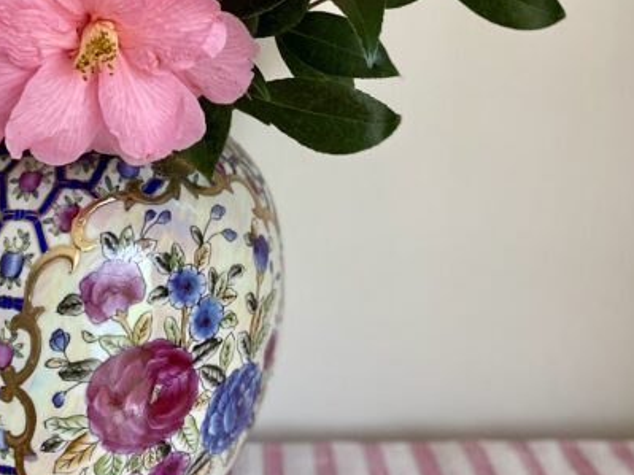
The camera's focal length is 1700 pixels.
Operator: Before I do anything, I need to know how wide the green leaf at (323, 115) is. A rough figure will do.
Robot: 3 centimeters
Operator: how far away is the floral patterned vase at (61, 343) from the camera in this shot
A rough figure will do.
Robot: 69 centimeters
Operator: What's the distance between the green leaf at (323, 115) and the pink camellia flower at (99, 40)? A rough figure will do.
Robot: 11 centimeters
